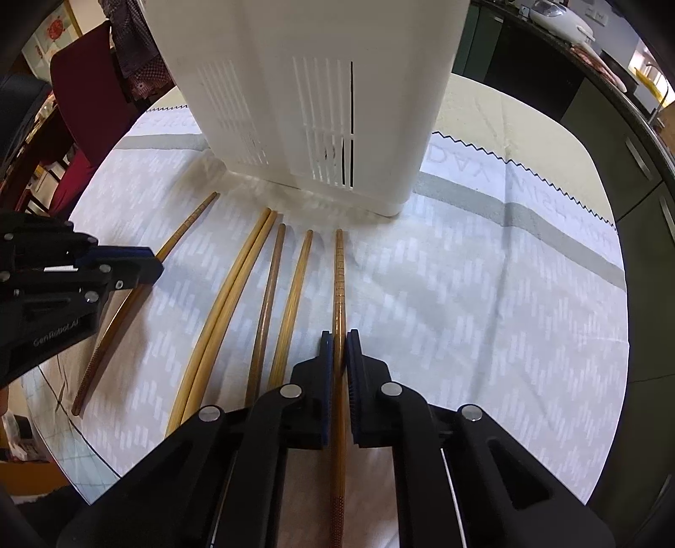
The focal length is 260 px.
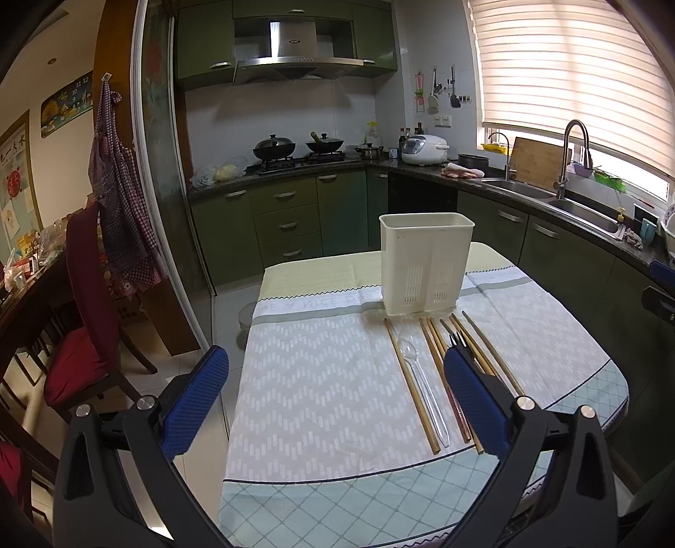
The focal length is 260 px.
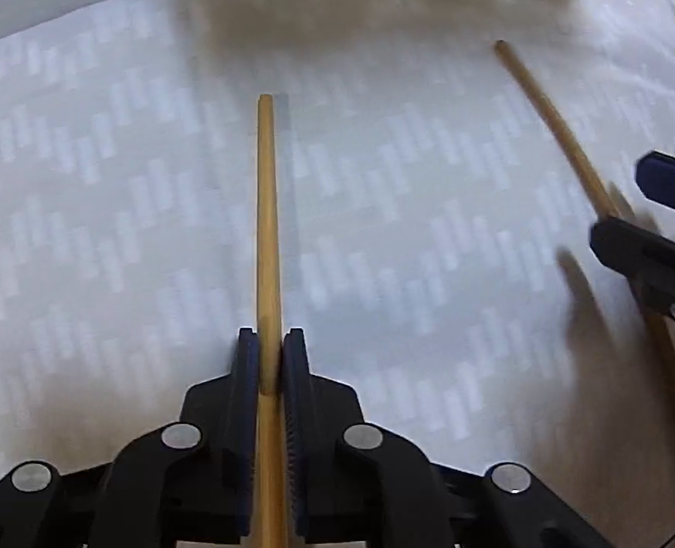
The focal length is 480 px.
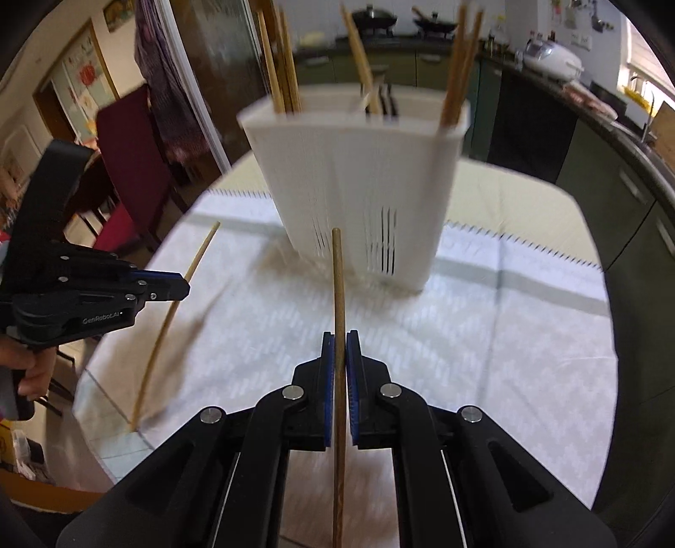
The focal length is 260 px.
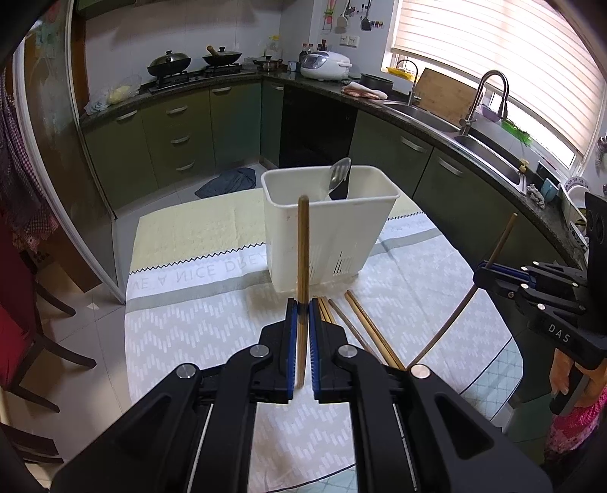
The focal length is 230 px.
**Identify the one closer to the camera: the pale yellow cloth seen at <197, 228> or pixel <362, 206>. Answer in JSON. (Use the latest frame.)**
{"value": "pixel <362, 206>"}

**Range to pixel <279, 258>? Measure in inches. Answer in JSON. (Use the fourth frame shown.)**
{"value_in": 11.0}

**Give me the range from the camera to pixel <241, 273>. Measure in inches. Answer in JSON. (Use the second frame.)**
{"value_in": 72.2}

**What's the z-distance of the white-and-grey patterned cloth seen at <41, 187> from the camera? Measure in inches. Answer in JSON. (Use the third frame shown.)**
{"value_in": 4.9}

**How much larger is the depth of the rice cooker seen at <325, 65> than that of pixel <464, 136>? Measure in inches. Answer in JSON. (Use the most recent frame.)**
{"value_in": 9.5}

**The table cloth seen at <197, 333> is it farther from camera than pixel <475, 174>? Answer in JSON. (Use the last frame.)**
{"value": false}

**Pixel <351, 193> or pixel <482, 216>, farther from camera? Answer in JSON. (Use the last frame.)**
{"value": "pixel <482, 216>"}

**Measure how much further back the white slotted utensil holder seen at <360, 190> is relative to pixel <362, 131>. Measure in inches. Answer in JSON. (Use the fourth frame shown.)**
{"value_in": 1.5}

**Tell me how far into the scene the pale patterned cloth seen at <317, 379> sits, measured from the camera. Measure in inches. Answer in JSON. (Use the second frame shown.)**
{"value_in": 12.9}

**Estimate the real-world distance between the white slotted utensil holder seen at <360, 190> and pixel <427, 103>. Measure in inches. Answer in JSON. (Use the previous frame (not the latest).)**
{"value_in": 3.1}

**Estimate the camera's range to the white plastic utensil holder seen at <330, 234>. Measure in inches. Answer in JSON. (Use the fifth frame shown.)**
{"value_in": 9.8}

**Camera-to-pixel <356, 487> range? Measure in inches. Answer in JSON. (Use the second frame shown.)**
{"value_in": 7.7}

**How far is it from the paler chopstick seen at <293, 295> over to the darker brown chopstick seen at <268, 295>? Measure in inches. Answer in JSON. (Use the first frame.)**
{"value_in": 0.6}

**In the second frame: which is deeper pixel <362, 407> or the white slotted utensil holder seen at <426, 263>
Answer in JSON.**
{"value": "white slotted utensil holder seen at <426, 263>"}

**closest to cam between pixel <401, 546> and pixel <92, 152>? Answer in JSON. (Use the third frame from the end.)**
{"value": "pixel <401, 546>"}

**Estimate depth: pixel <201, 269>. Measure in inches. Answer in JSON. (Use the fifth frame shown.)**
{"value_in": 13.1}

